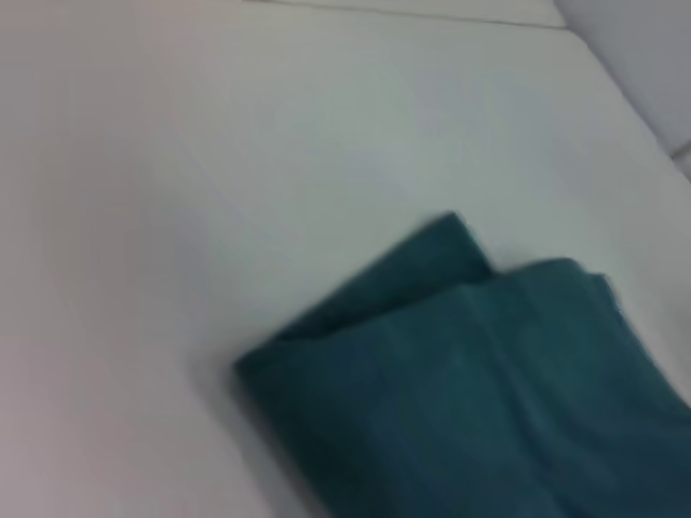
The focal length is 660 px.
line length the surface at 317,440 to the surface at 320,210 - 12.3 centimeters.
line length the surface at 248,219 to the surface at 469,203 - 17.1 centimeters.
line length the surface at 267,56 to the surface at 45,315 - 21.0 centimeters.
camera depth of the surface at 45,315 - 22.8 centimeters.
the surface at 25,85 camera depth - 27.4 centimeters.
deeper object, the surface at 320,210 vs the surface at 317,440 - The surface at 320,210.
